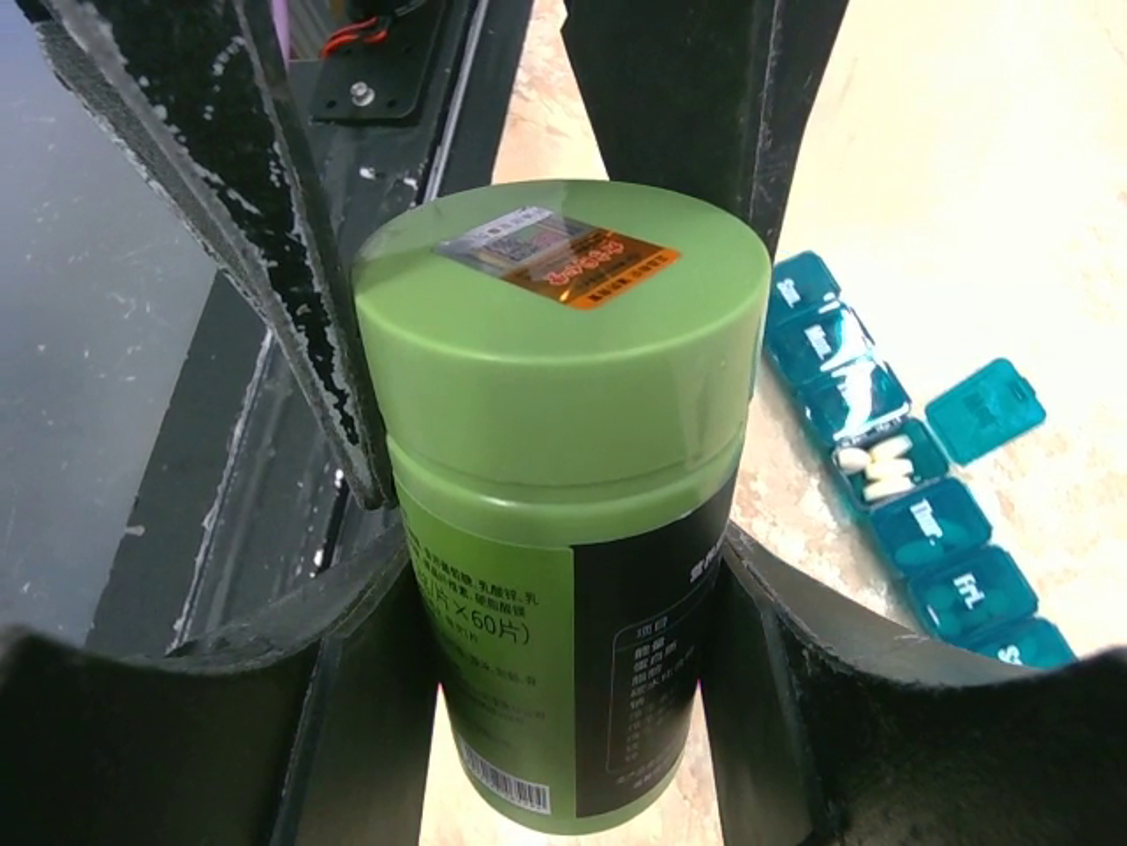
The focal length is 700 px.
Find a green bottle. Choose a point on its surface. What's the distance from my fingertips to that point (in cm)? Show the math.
Where the fingertips would meet: pixel (570, 517), depth ~ 14.9 cm
Green bottle: pixel (555, 441), depth ~ 7.0 cm
Forward = object depth - fingertip depth = 7.0 - 14.9 = -7.9 cm
Right of the fingertips ~ -0.1 cm
Down from the fingertips ~ -1.7 cm
Straight-line distance = sqrt(forward**2 + right**2 + down**2) = sqrt((-7.9)**2 + (-0.1)**2 + (-1.7)**2) = 8.1 cm
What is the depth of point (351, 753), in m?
0.079
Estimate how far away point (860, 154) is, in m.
0.344
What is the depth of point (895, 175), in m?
0.337
